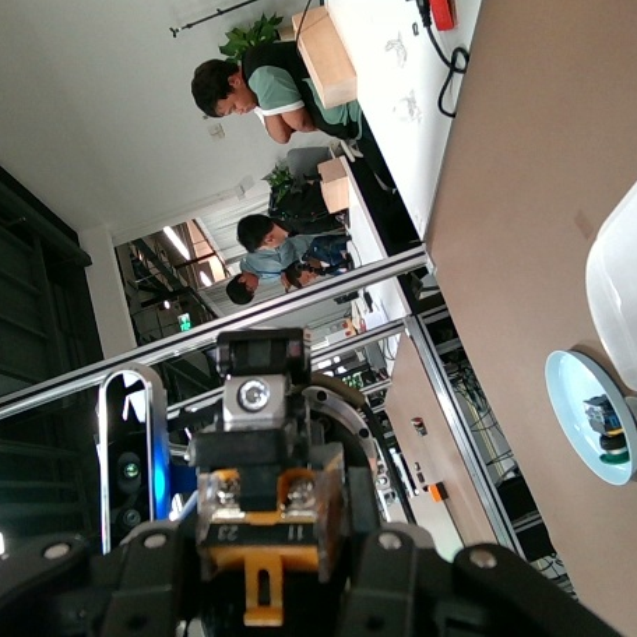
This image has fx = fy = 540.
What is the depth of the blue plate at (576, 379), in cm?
66.7
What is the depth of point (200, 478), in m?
0.116
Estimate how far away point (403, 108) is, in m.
1.105
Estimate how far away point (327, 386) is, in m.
0.214
